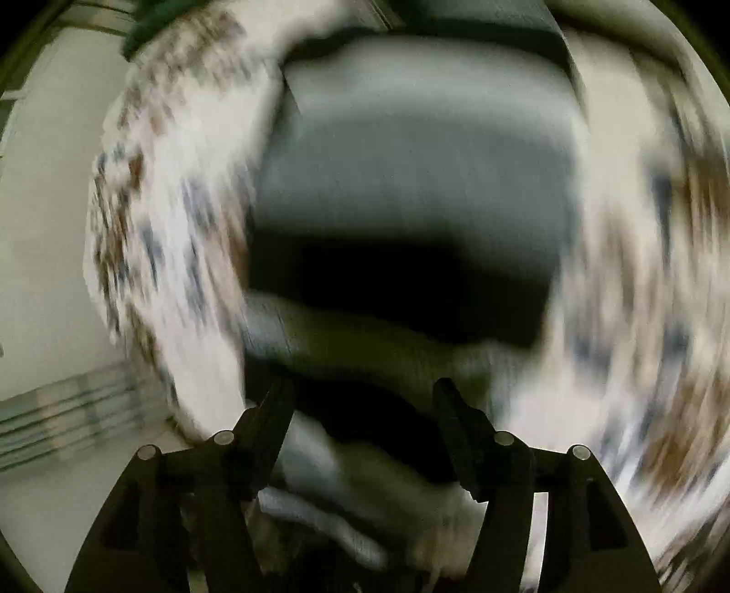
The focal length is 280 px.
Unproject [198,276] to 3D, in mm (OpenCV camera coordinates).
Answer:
(-172, -33, 257)

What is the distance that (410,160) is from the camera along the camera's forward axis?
0.154 meters

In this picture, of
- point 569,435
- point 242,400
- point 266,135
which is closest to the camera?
point 569,435

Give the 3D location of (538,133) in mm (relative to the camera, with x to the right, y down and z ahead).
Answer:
(102, -102, 119)

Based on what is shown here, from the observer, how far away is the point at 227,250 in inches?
9.08

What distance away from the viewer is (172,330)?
30.7 centimetres

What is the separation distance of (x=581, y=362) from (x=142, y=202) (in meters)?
0.504

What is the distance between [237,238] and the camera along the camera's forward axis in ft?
0.730

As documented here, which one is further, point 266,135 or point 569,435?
point 266,135

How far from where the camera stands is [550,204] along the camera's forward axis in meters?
0.126

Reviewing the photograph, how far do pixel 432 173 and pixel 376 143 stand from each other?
43 mm

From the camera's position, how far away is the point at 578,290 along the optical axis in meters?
0.127

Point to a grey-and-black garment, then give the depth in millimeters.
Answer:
(411, 205), 160 millimeters

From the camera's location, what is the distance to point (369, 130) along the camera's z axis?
160mm

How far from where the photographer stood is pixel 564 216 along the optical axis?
124mm

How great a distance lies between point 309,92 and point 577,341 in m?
0.255

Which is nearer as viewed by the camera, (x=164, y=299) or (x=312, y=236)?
(x=312, y=236)

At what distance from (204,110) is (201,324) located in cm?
24.1
